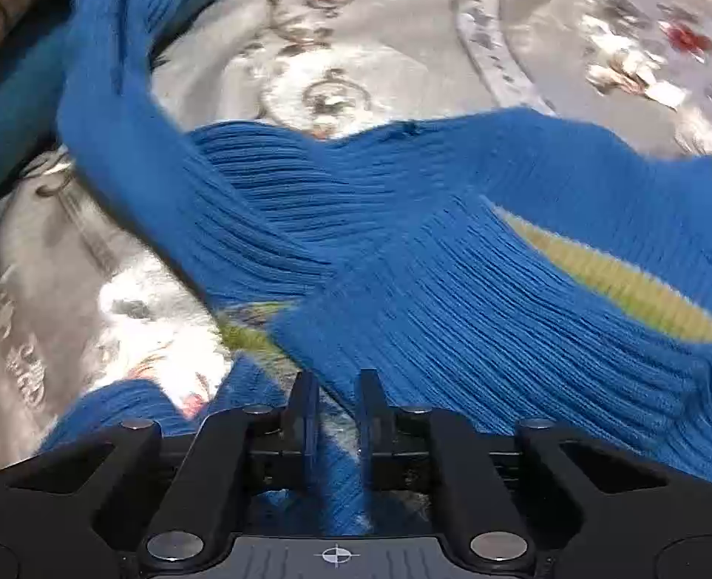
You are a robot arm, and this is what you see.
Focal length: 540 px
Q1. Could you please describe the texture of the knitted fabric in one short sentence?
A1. The knitted fabric has a ribbed texture of fine parallel ridges.

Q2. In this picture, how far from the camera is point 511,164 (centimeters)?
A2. 22.3

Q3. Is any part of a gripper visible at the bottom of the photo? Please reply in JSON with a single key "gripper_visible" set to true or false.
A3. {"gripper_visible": true}

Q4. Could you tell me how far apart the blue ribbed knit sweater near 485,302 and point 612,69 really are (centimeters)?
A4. 18.9

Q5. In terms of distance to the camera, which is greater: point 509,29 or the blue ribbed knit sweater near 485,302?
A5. point 509,29

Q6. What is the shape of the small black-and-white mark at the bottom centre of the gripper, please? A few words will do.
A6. An oval with a cross through it

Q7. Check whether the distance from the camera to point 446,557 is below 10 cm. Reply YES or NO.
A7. YES.

